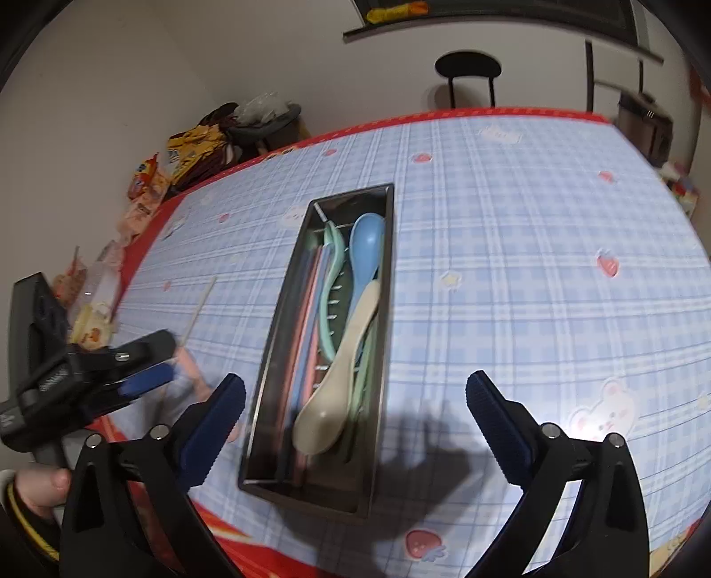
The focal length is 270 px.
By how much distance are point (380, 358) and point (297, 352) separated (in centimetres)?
8.5

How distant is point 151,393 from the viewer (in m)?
0.28

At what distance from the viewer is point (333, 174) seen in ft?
1.27

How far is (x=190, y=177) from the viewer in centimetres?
76.8

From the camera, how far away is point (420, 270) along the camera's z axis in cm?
24.0

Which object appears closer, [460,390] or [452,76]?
[460,390]

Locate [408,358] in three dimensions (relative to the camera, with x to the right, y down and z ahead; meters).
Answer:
(0.041, 0.047, 0.201)

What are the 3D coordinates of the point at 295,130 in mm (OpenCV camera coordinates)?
(-277, -777, 1100)

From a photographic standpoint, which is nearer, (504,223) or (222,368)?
(504,223)

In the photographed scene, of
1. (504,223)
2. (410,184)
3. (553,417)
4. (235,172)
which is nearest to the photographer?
(553,417)

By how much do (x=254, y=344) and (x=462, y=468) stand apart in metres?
0.22

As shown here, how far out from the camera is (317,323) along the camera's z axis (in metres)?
0.23

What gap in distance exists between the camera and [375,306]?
0.21 m

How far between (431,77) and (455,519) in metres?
1.30

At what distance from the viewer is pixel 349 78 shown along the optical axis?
0.91 metres

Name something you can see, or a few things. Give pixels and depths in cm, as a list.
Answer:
- cream spoon (338, 378): 19.3 cm
- tray (385, 285): 19.5 cm
- blue spoon (367, 249): 25.5 cm
- mint spoon (333, 276): 24.4 cm

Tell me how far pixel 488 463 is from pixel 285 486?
14.6 centimetres

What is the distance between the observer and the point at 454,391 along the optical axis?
17.5 centimetres
